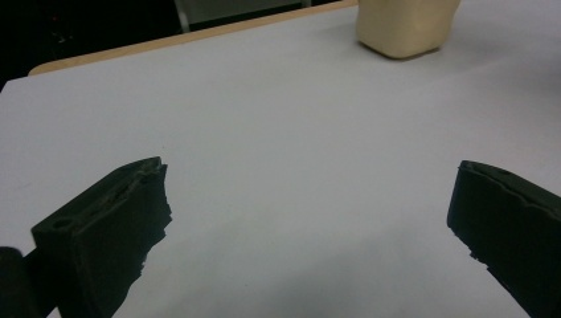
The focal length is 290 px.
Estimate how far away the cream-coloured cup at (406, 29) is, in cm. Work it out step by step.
True span ≈ 9.6 cm
Endpoints: (356, 29), (449, 29)
Span in pixels = 449 − 356 = 93 px
Depth = focal length × true span / span in pixels = 290 × 9.6 / 93 = 29.9 cm
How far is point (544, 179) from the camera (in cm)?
18.1
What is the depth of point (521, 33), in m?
0.35
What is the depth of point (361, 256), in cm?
15.0
